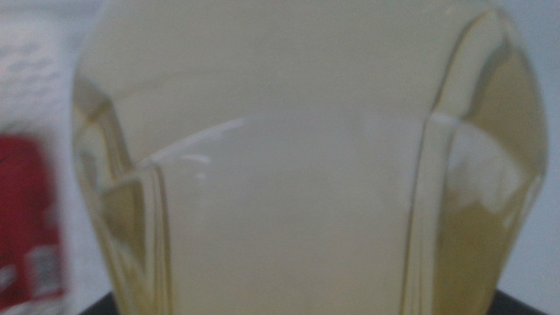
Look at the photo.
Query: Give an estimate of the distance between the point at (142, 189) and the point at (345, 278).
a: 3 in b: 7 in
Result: b
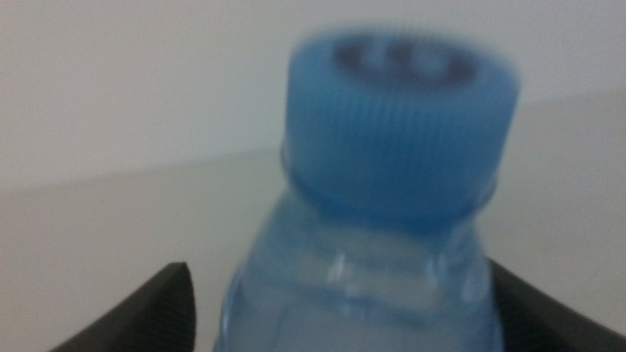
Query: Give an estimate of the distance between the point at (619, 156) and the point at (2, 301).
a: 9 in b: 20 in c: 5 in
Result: b
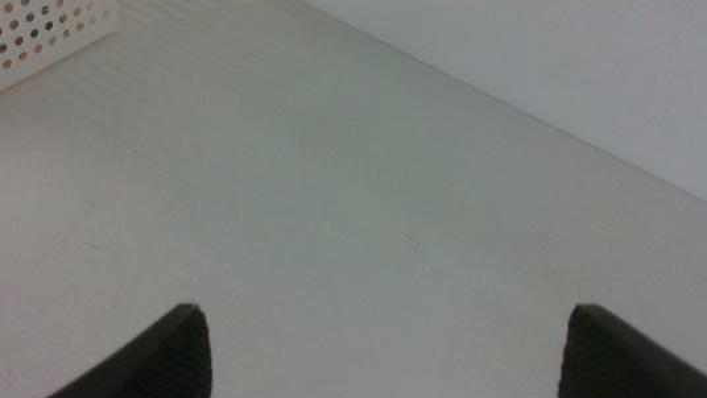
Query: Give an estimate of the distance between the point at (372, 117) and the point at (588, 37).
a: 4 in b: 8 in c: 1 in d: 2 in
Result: b
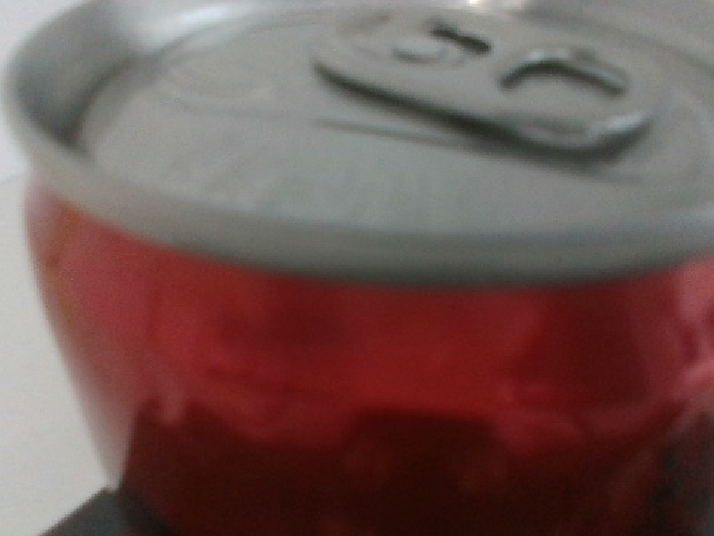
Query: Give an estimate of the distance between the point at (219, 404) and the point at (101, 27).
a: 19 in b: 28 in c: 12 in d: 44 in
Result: c
